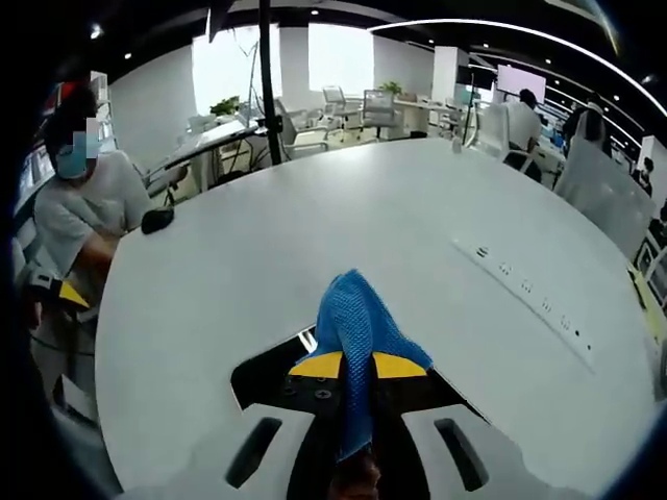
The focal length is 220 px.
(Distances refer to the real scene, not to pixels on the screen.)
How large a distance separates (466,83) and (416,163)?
3.720 meters

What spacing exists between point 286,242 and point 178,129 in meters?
4.271

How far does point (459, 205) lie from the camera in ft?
1.219

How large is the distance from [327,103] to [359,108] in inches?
22.51

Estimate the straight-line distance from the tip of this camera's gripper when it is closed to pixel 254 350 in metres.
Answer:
0.121

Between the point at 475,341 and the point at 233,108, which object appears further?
the point at 233,108

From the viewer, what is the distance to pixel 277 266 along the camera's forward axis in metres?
0.267

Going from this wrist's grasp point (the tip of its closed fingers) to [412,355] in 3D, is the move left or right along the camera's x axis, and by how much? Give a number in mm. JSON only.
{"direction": "right", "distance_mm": 27}

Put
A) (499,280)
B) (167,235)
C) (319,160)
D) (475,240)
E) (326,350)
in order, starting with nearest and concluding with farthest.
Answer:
1. (326,350)
2. (499,280)
3. (475,240)
4. (167,235)
5. (319,160)

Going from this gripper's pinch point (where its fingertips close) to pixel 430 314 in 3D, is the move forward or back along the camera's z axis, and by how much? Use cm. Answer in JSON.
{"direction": "forward", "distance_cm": 8.6}

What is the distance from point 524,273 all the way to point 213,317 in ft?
1.369

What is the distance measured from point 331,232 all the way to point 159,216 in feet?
1.279

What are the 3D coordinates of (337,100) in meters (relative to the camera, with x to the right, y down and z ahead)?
(-0.163, -2.806, 3.279)

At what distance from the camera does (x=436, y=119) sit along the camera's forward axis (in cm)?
400.6

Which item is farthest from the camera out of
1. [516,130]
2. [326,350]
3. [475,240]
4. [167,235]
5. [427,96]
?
[427,96]

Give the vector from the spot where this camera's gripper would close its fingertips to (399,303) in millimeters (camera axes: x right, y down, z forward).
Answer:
(45, -4, 97)

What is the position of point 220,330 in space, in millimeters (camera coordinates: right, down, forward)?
(-135, 81, 199)

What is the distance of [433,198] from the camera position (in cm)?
38.7

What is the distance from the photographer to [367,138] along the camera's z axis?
339.7 cm

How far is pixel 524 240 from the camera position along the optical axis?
0.300 meters

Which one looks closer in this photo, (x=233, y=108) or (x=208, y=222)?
(x=208, y=222)

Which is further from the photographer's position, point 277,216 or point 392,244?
point 277,216

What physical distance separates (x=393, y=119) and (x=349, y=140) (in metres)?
0.817

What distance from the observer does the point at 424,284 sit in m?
0.242

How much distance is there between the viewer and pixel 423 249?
0.936ft

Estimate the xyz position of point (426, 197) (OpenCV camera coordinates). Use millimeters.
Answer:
(153, -110, 390)

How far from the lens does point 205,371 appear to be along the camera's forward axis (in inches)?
6.45
